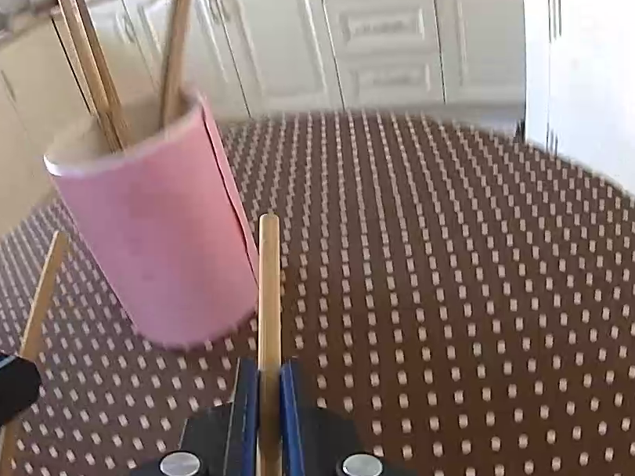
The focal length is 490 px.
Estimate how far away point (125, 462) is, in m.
0.197
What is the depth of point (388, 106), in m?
1.769
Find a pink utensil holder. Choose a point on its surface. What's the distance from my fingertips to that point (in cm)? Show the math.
Where the fingertips would meet: at (271, 389), depth ≈ 12.9 cm
Pink utensil holder: at (156, 210), depth ≈ 19.7 cm
Forward = object depth - fingertip depth = 19.7 - 12.9 = 6.8 cm
Right of the fingertips ≈ -4.7 cm
Down from the fingertips ≈ -5.5 cm
Straight-line distance = sqrt(forward^2 + right^2 + down^2) = sqrt(6.8^2 + (-4.7)^2 + (-5.5)^2) = 9.9 cm
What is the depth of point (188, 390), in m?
0.222
